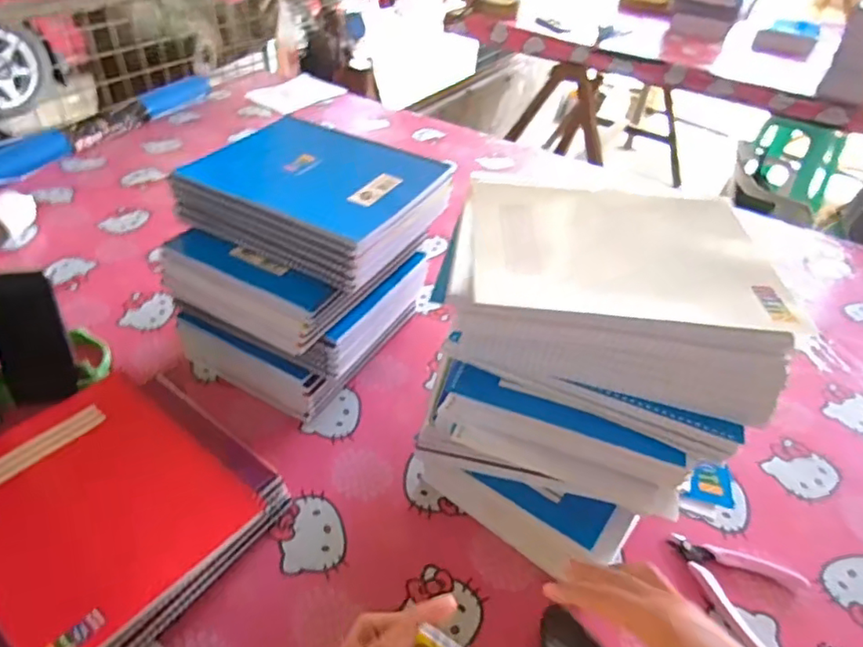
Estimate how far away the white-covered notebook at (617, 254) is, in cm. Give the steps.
Edge pixels: (470, 294), (812, 324)
Physical span ≈ 29.4 cm
Apparent span = sqrt((812 - 470)^2 + (324 - 294)^2) = 343 px
Focal length ≈ 590 px
Depth = focal length * physical span / apparent span = 590 * 29.4 / 343 = 50.6 cm
